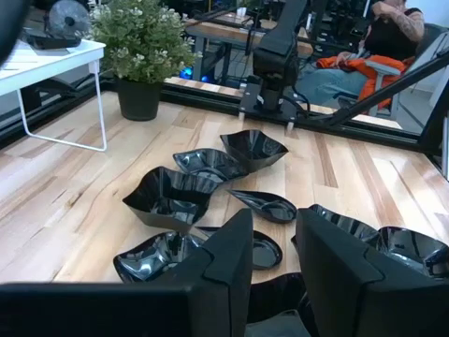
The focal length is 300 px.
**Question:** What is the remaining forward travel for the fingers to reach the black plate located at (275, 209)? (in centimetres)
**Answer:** 26.3

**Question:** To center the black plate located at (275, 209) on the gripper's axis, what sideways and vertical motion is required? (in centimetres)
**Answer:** right: 2.4 and down: 12.8

